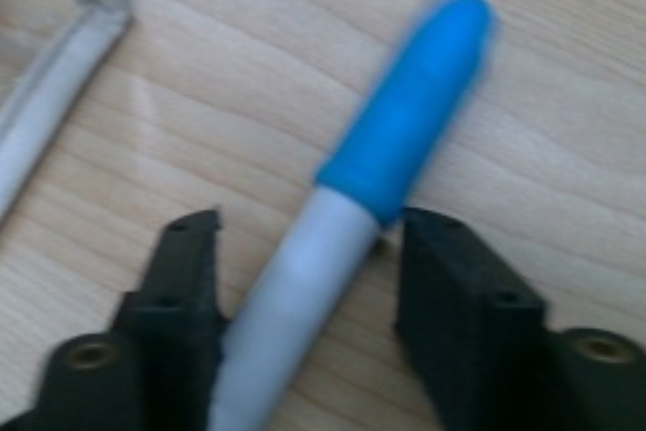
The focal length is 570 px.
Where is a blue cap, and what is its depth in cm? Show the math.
Position in the image: (408, 98)
Opposite edges: (382, 80), (446, 121)
Size in the image = sqrt((446 - 382)^2 + (121 - 80)^2) = 76 px
Real size: about 1.4 cm
Depth = focal length * real size / size in the image = 570 * 1.4 / 76 = 10.5 cm
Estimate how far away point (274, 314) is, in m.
0.100
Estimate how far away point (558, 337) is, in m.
0.068
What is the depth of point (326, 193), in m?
0.107
